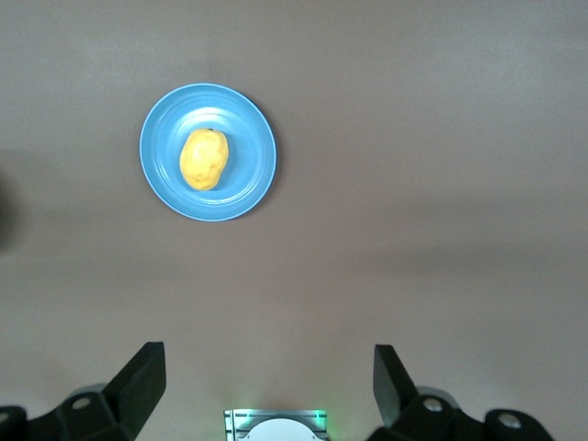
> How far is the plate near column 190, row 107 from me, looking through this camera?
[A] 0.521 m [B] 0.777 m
[A]
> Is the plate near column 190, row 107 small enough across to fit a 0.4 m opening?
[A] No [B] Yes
[B]
